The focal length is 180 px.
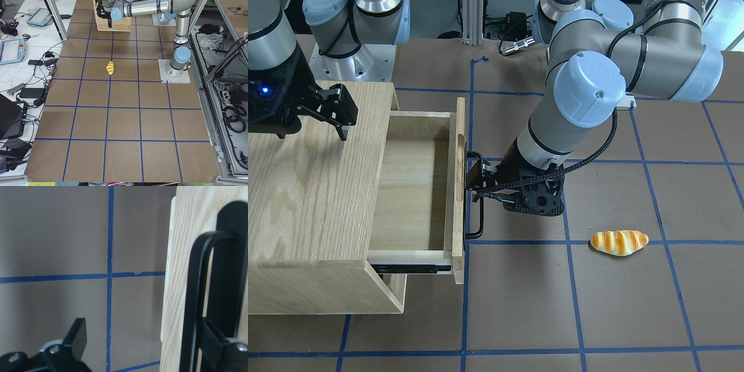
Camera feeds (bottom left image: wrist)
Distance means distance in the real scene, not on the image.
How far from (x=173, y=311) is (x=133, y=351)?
0.838 ft

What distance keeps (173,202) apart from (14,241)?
0.307 meters

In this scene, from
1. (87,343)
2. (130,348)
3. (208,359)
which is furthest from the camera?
(130,348)

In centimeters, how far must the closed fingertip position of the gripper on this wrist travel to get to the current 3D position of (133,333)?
28.0

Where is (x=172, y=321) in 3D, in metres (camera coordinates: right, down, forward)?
(0.056, 0.054, 0.228)

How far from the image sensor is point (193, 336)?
131 mm

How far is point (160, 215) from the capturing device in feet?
1.231

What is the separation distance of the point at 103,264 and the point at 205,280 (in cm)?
25.7

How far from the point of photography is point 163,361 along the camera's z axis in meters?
0.256

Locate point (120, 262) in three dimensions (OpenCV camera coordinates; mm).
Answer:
(-14, -33, 370)

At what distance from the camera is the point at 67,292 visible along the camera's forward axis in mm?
348

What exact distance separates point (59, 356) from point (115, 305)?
297 mm

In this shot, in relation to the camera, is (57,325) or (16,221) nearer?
(16,221)

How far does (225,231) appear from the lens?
0.138 m

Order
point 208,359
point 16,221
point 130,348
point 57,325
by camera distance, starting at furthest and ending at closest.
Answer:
point 130,348
point 57,325
point 16,221
point 208,359

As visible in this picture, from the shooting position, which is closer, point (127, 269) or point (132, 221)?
point (132, 221)

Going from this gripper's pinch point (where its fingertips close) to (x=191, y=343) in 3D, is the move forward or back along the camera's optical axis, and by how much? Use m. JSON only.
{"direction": "back", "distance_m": 0.028}

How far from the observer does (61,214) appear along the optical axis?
1.024 feet

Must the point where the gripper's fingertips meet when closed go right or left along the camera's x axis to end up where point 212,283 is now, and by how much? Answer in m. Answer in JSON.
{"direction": "right", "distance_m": 0.058}

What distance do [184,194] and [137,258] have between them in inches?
7.59

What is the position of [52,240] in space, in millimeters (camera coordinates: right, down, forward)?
(-131, -66, 317)

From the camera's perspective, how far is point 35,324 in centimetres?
34.3

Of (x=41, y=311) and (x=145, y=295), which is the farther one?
(x=145, y=295)

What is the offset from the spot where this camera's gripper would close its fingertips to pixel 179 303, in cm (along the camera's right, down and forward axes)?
(4.9, -1.0, 5.3)

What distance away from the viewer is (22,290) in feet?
1.049

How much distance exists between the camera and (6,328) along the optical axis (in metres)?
0.326

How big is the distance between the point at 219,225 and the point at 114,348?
13.99 inches
